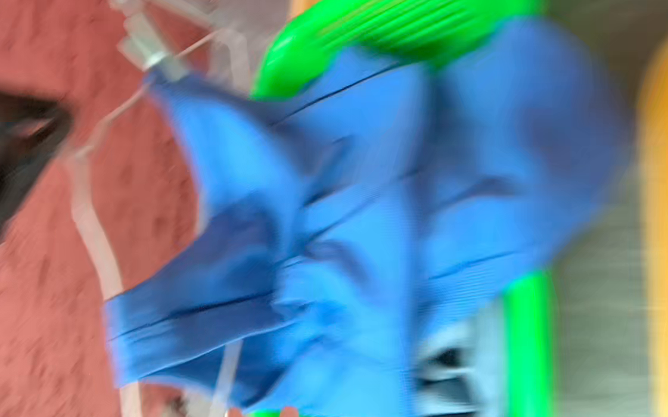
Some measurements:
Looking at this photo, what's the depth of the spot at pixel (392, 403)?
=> It's about 245 mm away.
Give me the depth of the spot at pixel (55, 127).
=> Approximately 206 mm.
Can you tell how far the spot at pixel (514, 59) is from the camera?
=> 256 mm.
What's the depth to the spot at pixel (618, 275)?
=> The camera is 298 mm from the spot at pixel (618, 275).
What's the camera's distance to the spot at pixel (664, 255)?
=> Roughly 231 mm.
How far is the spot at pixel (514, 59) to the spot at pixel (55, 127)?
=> I'd say 265 mm.
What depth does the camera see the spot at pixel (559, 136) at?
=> Its depth is about 238 mm.
